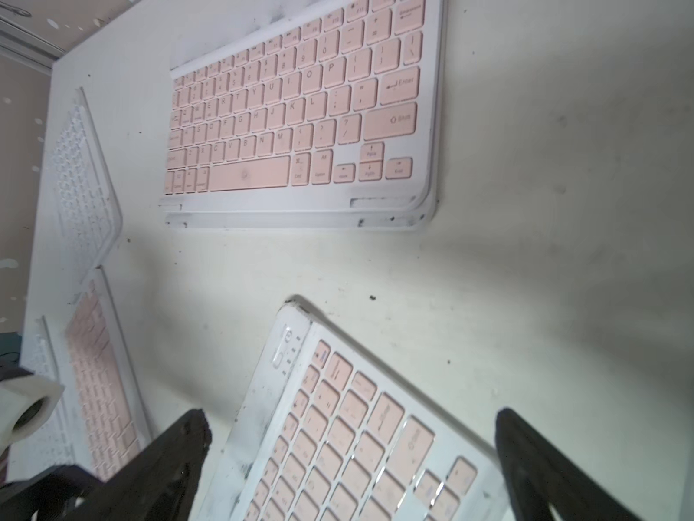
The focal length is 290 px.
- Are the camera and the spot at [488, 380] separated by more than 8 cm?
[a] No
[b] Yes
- b
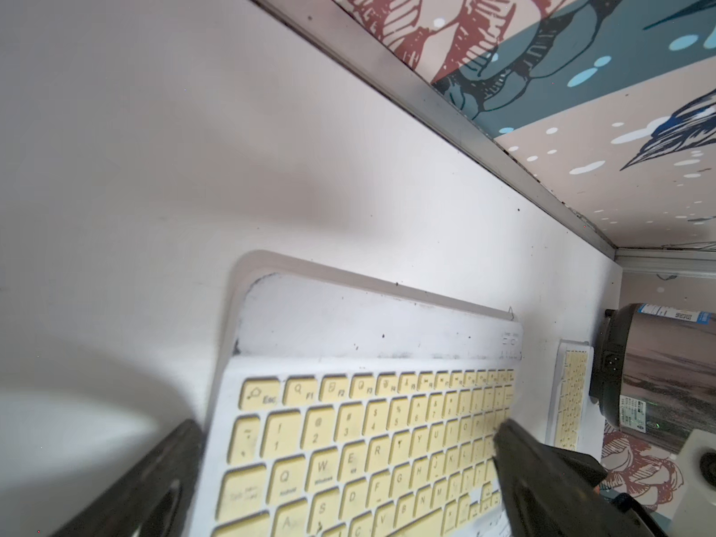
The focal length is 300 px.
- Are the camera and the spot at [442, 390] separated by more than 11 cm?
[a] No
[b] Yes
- b
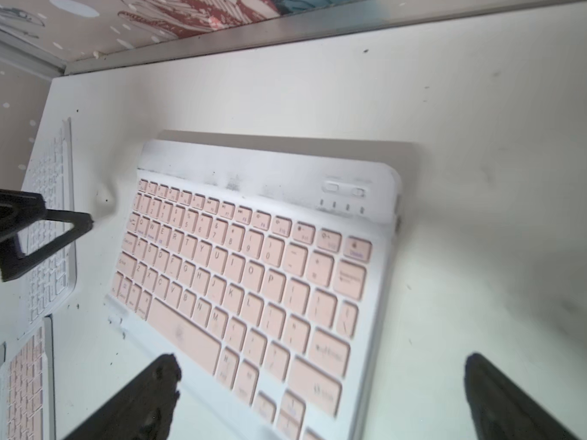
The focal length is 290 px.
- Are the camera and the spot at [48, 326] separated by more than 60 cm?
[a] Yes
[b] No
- b
